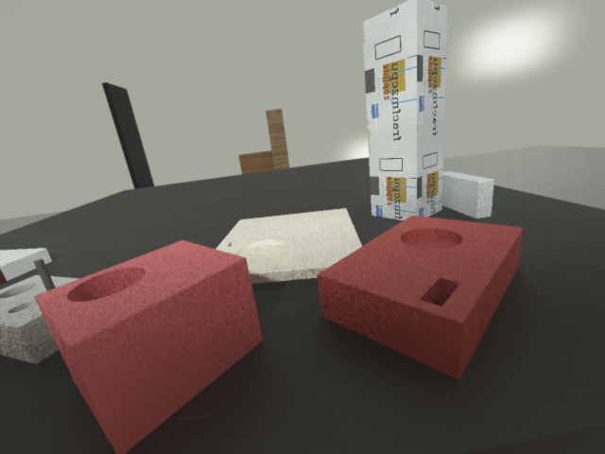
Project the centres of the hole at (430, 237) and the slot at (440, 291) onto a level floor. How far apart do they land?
65 millimeters
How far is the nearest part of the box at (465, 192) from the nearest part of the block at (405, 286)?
88 millimeters
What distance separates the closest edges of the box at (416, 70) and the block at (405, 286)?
59 millimeters
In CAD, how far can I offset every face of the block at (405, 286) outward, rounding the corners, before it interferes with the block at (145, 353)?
36 millimeters
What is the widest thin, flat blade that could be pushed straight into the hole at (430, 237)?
36 millimeters
